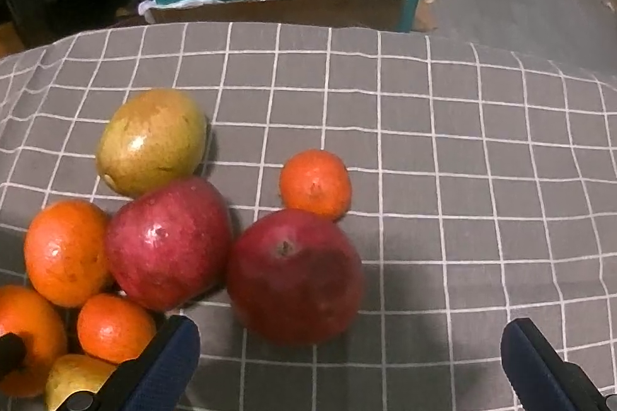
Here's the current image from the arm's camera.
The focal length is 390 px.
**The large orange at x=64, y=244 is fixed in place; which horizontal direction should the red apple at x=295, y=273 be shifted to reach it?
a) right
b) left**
b) left

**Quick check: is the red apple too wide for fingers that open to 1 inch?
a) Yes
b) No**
a) Yes

